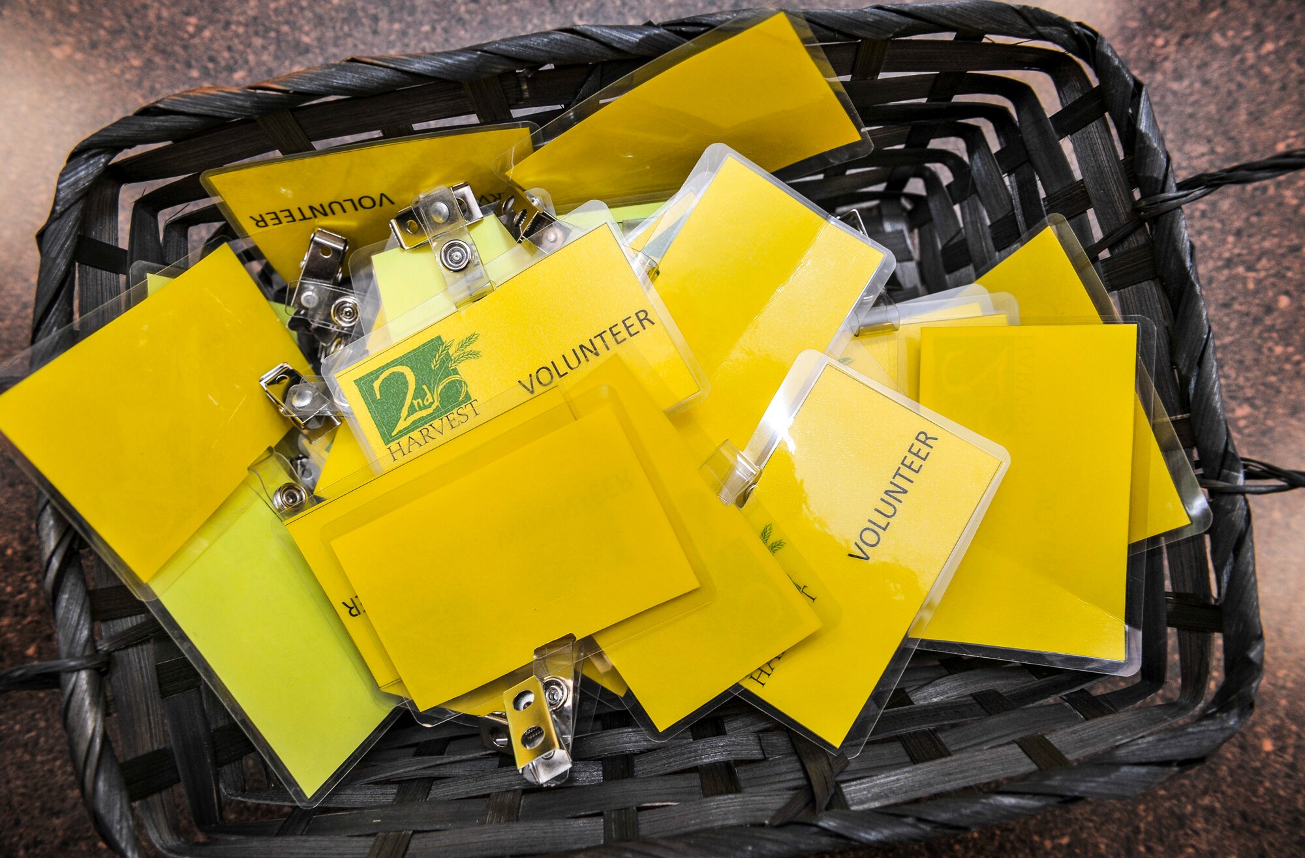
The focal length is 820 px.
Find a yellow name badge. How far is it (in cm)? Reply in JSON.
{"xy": [860, 536], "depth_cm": 21.8}
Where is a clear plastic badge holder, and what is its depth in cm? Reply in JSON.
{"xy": [429, 486], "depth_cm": 20.6}
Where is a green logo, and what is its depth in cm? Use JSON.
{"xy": [417, 386], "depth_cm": 21.2}
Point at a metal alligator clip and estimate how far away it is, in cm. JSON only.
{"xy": [323, 293], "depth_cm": 23.3}
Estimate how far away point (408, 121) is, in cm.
21.5
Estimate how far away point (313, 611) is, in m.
0.220
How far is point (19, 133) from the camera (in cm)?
29.0
